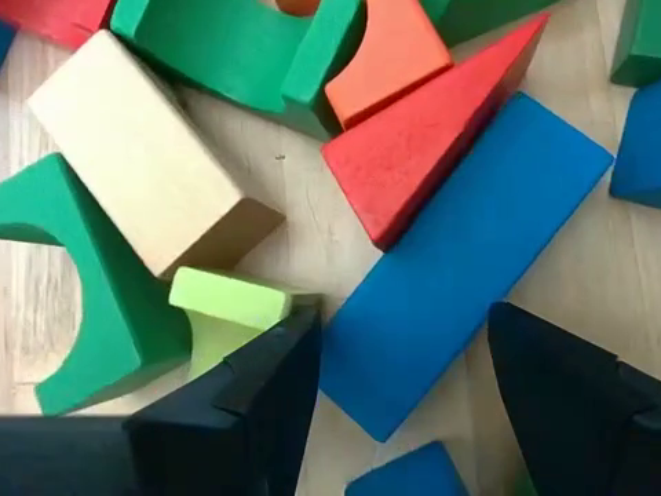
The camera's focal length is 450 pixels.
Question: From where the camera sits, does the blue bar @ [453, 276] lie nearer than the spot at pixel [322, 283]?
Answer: yes

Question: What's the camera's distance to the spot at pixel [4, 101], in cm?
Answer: 16.0 cm

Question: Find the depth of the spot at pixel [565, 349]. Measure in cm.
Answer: 7.4 cm

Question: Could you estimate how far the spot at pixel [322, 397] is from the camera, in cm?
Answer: 12.5 cm

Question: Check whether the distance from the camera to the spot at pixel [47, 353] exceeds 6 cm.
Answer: yes

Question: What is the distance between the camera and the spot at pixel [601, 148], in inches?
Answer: 4.0 in

